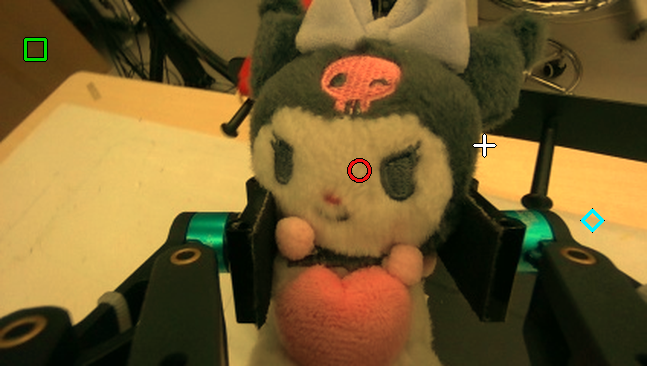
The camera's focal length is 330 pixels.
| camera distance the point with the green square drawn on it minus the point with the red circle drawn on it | 1402 mm |
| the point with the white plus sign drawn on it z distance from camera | 361 mm |
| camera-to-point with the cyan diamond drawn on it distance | 290 mm |
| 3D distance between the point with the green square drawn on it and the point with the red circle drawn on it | 1991 mm |
